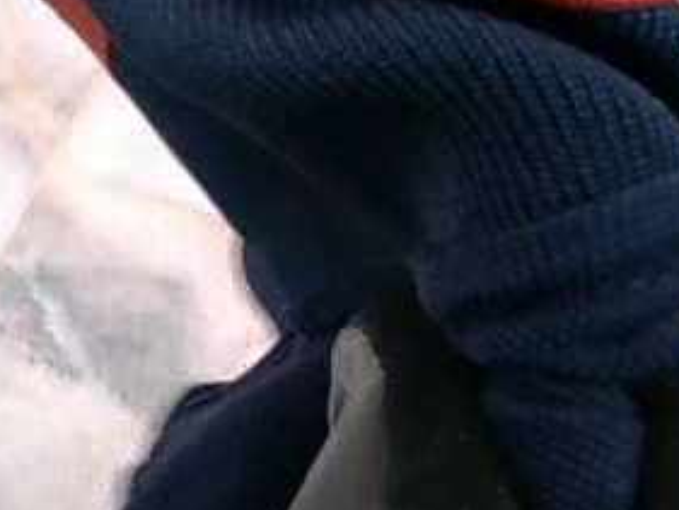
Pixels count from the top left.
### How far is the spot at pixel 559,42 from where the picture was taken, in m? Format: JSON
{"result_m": 0.065}

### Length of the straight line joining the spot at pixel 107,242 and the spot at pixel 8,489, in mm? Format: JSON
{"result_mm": 261}

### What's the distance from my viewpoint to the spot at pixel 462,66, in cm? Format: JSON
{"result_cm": 6.5}

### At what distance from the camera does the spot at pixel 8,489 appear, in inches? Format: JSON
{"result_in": 32.9}

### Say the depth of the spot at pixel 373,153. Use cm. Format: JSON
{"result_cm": 7.2}

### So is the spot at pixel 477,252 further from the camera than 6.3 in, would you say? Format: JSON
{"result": false}

